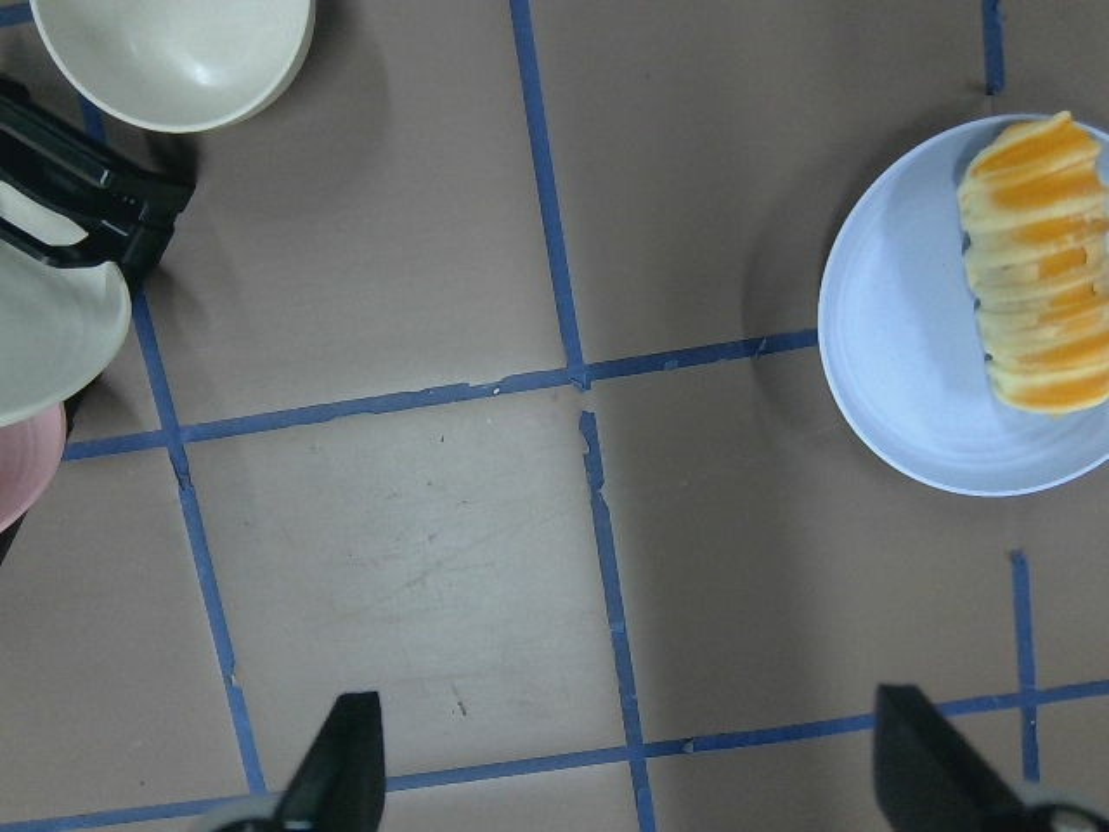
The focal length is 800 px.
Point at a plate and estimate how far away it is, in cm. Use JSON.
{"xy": [903, 354], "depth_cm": 44.9}
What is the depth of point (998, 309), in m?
0.41
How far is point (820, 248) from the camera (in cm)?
44.5
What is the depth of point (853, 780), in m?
0.50
